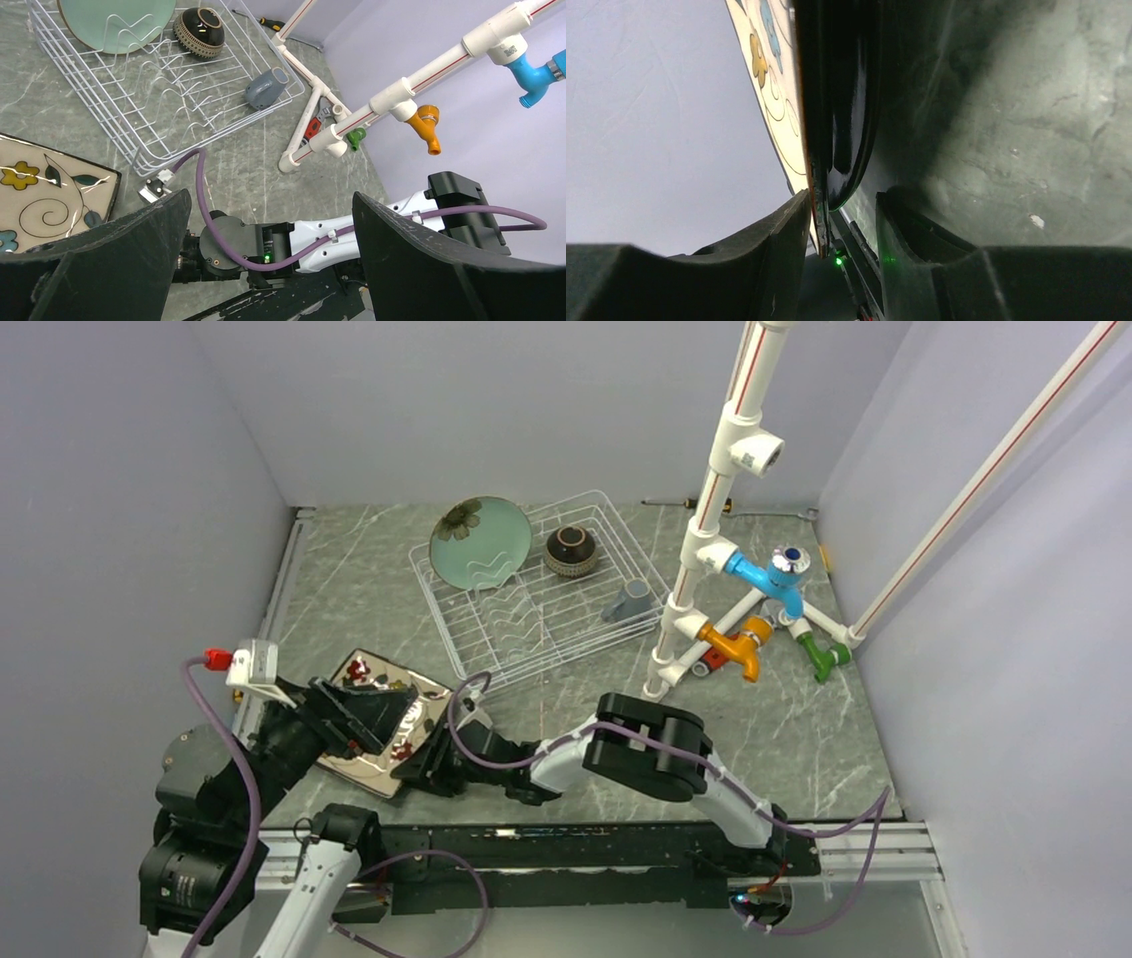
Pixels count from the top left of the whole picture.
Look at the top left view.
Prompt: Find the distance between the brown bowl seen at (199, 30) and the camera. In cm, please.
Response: approximately 58.4 cm

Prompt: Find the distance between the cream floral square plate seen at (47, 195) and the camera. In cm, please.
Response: approximately 34.6 cm

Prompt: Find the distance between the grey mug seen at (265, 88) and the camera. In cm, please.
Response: approximately 60.7 cm

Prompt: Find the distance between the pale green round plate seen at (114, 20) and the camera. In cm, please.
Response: approximately 46.3 cm

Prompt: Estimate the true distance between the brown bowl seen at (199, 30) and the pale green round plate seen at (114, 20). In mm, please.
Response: approximately 164 mm

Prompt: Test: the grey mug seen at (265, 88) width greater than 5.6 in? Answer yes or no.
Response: no

